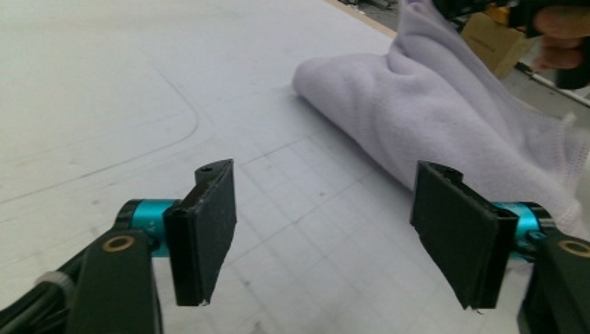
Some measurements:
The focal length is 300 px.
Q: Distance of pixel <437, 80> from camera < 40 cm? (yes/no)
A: yes
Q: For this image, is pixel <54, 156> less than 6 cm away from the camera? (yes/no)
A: no
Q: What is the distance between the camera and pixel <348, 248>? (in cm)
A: 15.4
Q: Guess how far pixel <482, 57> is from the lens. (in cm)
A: 232.8
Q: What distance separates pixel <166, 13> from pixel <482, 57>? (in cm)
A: 266.7
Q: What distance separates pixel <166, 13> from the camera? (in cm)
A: 30.6
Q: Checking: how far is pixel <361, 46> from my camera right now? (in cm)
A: 37.7
